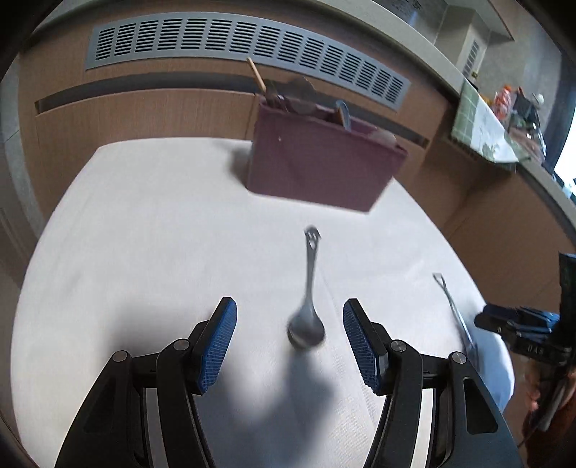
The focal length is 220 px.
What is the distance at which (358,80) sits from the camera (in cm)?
30.5

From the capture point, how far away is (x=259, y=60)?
25.0 cm

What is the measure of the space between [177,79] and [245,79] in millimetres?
108

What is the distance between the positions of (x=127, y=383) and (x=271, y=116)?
0.718ft

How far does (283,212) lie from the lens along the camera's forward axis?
244 millimetres

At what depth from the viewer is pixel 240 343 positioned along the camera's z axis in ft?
0.448

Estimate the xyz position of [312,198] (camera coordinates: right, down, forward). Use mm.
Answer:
(29, -55, 267)

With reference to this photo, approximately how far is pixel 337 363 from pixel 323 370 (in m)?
0.013

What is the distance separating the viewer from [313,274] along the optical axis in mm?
197

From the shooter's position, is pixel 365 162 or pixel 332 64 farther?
pixel 332 64

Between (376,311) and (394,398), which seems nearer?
(394,398)

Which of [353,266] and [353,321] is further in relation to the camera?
[353,266]

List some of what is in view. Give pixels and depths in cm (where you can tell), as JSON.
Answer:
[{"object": "long grey slotted vent", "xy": [244, 39]}, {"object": "brown wood-grain cabinet wall", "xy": [143, 111], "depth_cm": 25.1}, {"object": "metal spoon", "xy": [309, 302], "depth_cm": 17.5}, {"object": "maroon utensil holder", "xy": [320, 169], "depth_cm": 23.5}, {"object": "green checked cloth", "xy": [468, 111]}, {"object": "white counter", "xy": [151, 223], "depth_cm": 18.1}]

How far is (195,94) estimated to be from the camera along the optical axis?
0.265 meters

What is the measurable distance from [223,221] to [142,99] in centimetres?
26.5

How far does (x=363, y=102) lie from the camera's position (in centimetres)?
34.2

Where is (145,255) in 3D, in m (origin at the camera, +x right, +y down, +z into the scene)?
(-0.120, 0.011, 0.157)

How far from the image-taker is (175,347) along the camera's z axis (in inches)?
2.75
